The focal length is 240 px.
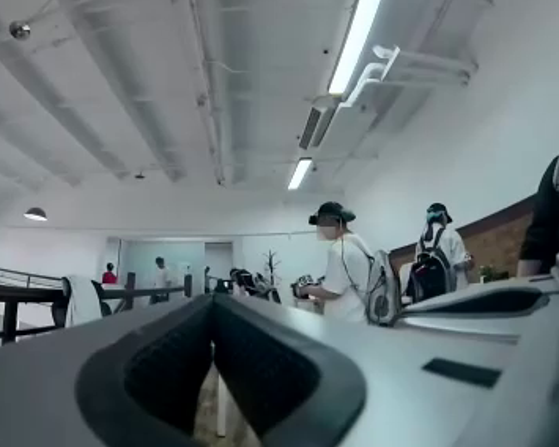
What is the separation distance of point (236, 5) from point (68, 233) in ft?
19.95

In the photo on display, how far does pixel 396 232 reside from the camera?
13.715 ft

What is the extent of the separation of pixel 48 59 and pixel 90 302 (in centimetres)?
318.4

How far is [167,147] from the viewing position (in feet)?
13.03

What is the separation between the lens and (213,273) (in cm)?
533.0

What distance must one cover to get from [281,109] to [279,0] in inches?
62.53

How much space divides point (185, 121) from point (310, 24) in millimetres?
2389

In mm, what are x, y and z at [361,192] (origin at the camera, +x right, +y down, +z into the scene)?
(1714, -598, 5068)

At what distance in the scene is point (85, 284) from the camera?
111.7cm

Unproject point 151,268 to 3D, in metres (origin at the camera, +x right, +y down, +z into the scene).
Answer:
(-2.879, 1.152, 5.025)

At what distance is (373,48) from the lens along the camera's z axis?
5.819 feet

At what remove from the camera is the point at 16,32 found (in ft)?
2.23

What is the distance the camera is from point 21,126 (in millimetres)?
2445

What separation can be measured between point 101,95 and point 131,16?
5.033 ft

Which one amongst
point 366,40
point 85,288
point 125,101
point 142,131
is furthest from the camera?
point 142,131

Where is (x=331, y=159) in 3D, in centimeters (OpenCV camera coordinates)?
(93.2, -107.8, 415.5)

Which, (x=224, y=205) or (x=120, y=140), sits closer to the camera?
(x=120, y=140)

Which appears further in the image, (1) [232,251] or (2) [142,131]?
(1) [232,251]

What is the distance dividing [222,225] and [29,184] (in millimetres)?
5382

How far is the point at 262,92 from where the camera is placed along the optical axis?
2.82 metres

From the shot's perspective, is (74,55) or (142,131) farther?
(142,131)

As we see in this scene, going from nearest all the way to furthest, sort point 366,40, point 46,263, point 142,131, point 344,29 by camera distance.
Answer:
point 366,40 < point 344,29 < point 142,131 < point 46,263

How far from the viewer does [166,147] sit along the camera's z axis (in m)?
3.96
